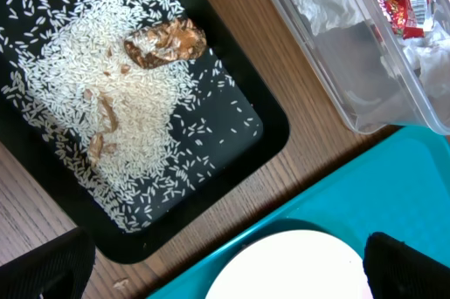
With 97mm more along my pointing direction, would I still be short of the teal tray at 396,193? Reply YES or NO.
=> YES
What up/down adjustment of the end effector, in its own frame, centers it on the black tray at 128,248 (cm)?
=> down: 11.4cm
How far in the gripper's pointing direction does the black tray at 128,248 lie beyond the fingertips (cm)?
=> approximately 10.5cm
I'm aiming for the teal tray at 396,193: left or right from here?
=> right
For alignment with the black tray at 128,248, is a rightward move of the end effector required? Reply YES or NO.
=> NO
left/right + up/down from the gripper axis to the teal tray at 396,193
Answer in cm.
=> right: 18.6cm / down: 11.8cm
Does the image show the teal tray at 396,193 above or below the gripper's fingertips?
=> above
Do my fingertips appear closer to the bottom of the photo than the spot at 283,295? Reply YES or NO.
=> NO
